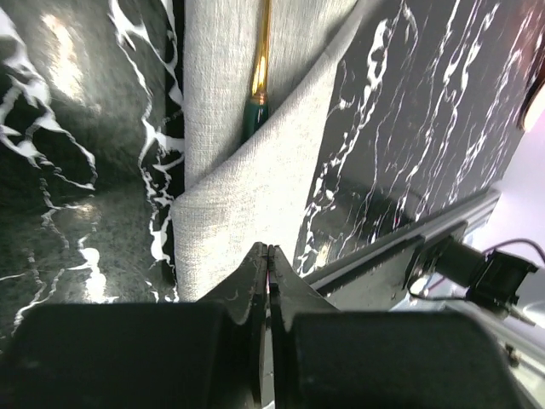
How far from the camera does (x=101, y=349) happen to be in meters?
0.03

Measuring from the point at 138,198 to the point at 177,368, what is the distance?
0.454 ft

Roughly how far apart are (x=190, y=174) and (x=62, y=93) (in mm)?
56

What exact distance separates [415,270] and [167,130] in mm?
444

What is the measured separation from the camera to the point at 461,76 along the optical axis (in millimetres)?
336

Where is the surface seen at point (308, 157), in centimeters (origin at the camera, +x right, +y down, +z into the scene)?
(2.0, -2.8, 18.7)

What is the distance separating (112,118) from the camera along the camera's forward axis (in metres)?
0.13

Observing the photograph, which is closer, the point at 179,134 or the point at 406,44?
the point at 179,134

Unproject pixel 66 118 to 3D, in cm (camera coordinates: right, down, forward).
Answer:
(-7.7, -3.3, 12.2)

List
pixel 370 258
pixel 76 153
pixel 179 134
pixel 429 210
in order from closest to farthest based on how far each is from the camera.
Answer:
1. pixel 76 153
2. pixel 179 134
3. pixel 370 258
4. pixel 429 210

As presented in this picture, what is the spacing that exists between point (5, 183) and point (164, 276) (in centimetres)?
9.0

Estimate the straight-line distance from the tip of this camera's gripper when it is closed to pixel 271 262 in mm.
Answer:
32

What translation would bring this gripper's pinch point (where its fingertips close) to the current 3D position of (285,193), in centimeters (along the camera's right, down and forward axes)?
(0.9, -2.7, 3.7)

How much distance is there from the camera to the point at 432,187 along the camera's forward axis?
41.8 cm

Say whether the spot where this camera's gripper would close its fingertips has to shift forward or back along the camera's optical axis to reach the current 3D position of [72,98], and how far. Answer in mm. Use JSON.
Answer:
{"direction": "back", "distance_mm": 29}

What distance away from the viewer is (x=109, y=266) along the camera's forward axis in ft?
0.53

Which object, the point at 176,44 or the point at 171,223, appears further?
the point at 171,223

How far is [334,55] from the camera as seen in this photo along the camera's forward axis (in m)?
0.16

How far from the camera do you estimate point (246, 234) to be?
18.0 cm

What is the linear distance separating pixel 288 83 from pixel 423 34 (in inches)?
6.44

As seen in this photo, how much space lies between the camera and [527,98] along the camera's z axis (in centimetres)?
54.3

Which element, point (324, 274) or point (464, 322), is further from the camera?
point (324, 274)

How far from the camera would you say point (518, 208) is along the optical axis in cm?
71.6

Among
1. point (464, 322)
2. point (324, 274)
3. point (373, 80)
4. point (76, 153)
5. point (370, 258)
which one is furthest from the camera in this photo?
point (370, 258)

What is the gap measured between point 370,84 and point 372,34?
3.4 cm

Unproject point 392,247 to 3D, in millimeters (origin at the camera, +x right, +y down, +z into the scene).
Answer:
(158, 53, 438)

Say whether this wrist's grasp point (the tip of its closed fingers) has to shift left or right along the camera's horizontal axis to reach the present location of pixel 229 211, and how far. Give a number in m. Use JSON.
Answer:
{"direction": "left", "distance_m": 0.020}
